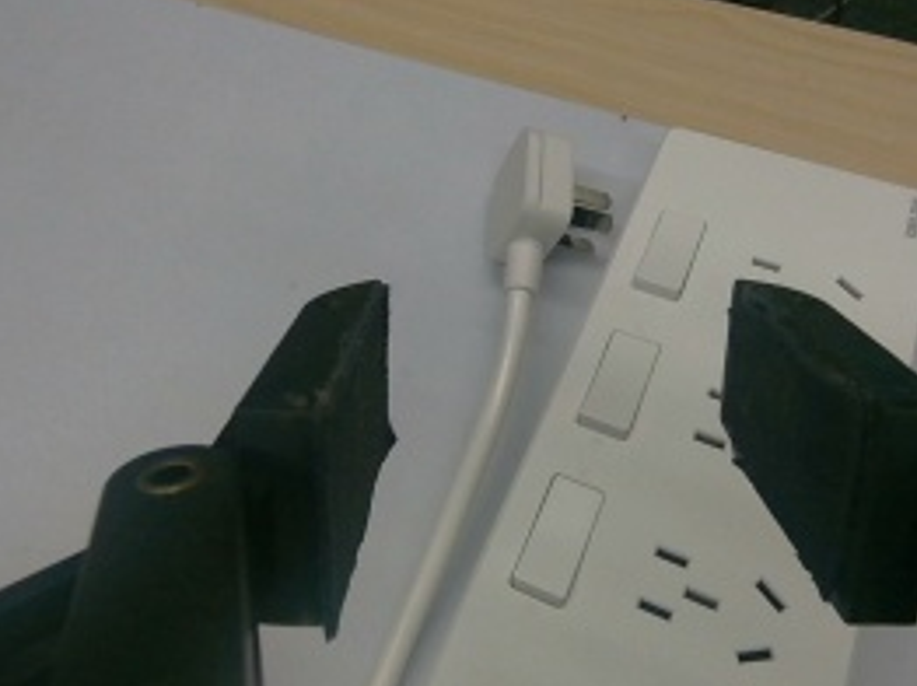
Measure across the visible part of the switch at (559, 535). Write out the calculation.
True span: about 2.8 cm
Edges: (536, 595), (580, 485)
Span in pixels = sqrt((580 - 536)^2 + (595 - 485)^2) = 118 px
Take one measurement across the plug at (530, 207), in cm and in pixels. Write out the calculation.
True span: about 3.4 cm
Edges: (486, 238), (573, 179)
Span in pixels = sqrt((573 - 486)^2 + (238 - 179)^2) = 105 px
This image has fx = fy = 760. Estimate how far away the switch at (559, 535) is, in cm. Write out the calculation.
Depth = focal length * true span / span in pixels = 760 * 2.8 / 118 = 18.0 cm
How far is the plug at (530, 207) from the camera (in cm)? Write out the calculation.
Depth = focal length * true span / span in pixels = 760 * 3.4 / 105 = 24.6 cm
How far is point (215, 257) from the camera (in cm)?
26.8
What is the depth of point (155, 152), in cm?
29.6
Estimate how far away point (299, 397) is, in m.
0.073
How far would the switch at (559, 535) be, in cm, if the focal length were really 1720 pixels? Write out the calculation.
Depth = focal length * true span / span in pixels = 1720 * 2.8 / 118 = 40.8 cm
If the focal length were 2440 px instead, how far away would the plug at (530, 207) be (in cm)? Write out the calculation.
Depth = focal length * true span / span in pixels = 2440 * 3.4 / 105 = 79.0 cm
